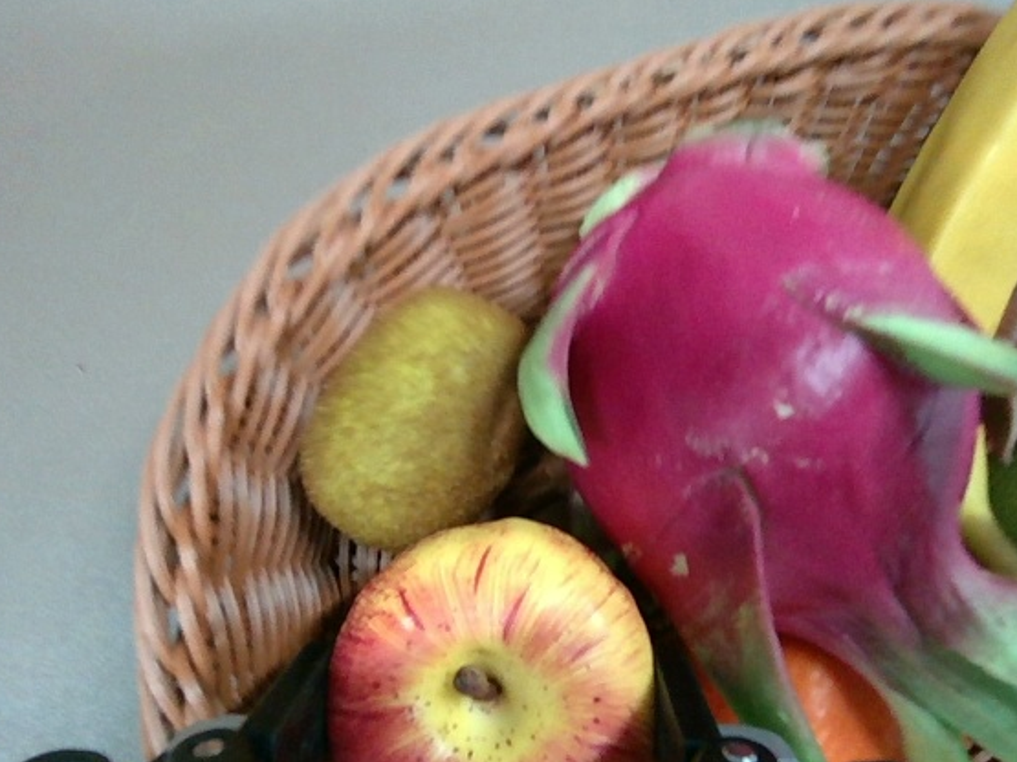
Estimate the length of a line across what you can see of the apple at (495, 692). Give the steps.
True size: about 6.3 cm
Edge pixels: (330, 692), (651, 692)
Size in pixels = 651 - 330 = 321 px
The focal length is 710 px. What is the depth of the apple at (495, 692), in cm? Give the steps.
Distance from the camera = focal length * true size / size in pixels = 710 * 6.3 / 321 = 13.9 cm
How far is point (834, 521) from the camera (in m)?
0.132
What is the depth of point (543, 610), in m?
0.135
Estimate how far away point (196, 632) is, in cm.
14.5
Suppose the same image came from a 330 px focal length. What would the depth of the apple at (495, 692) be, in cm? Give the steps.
Distance from the camera = focal length * true size / size in pixels = 330 * 6.3 / 321 = 6.5 cm
